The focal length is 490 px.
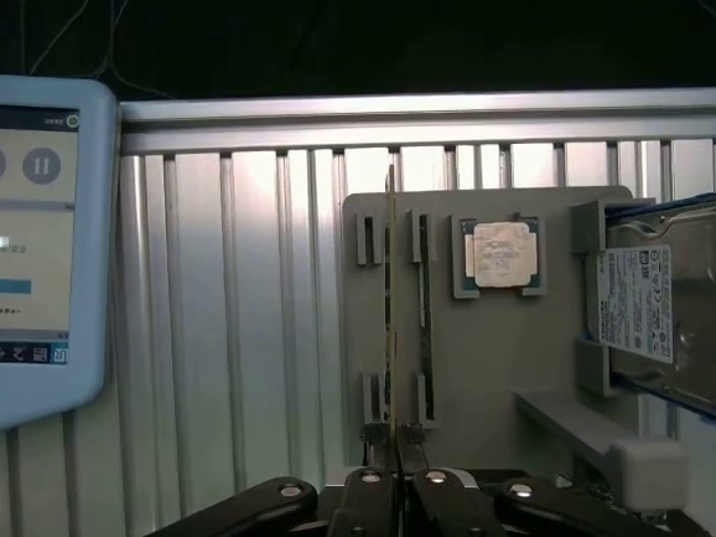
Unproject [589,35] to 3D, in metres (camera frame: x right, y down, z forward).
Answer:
(0.571, -0.575, 1.198)

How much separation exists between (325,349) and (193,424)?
0.352 ft

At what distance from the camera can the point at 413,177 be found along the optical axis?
348mm

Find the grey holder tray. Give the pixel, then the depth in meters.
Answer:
[489, 373], 0.337 meters

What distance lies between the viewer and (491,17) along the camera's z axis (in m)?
1.19

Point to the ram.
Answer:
(389, 310)

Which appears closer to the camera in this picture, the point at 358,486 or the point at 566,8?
the point at 358,486

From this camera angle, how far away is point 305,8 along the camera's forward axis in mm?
1179

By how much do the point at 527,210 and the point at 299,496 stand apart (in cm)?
29.0

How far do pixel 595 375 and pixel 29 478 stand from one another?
0.40m

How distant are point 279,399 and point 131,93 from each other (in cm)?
109.7

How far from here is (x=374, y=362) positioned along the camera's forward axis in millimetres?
337

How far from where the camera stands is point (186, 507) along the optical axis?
13.49 inches

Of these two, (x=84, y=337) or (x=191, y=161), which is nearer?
(x=84, y=337)

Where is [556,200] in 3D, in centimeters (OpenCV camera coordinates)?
(14.0, -4.8, 34.1)

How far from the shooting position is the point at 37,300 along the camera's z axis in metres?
0.31

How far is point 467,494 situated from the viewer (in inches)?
3.86

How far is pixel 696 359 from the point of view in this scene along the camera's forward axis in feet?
0.74
